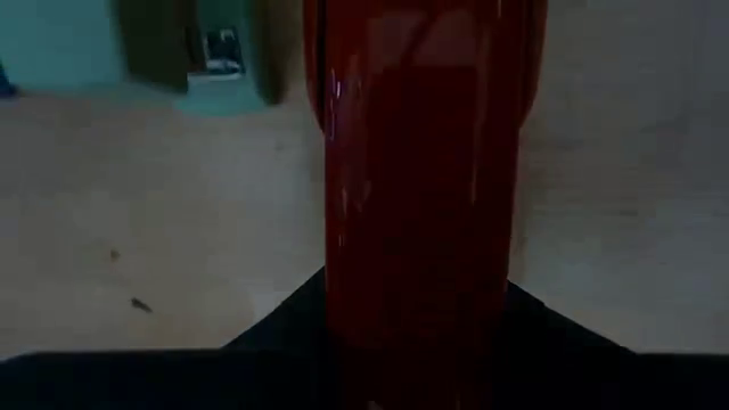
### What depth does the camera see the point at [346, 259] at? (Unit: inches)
The depth is 2.4 inches.

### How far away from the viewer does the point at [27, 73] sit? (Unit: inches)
Its depth is about 2.5 inches.

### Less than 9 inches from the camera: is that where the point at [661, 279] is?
Yes

